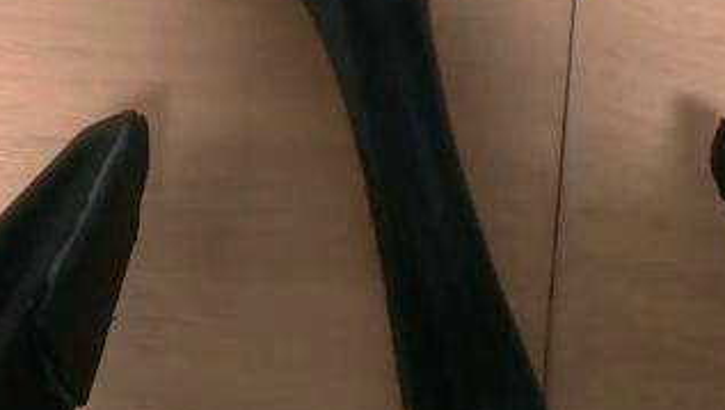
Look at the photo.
<question>Please identify which of pixel (92,223) and pixel (376,232) is nearest the camera.
A: pixel (376,232)
B: pixel (92,223)</question>
<answer>B</answer>
<question>Please identify which of the black spoon seen at (385,159) and pixel (14,250) is nearest the camera.
A: pixel (14,250)
B: the black spoon seen at (385,159)</question>
<answer>A</answer>
<question>Please identify which of pixel (463,188) and pixel (28,399) is nearest the camera.
A: pixel (463,188)
B: pixel (28,399)</question>
<answer>B</answer>
<question>Pixel (552,200) is how far from the camera?
A: 146 millimeters
B: 72 millimeters</question>
<answer>A</answer>
<question>Tell me if pixel (115,60) is beyond 100 millimeters from the camera.
A: Yes
B: No</question>
<answer>A</answer>
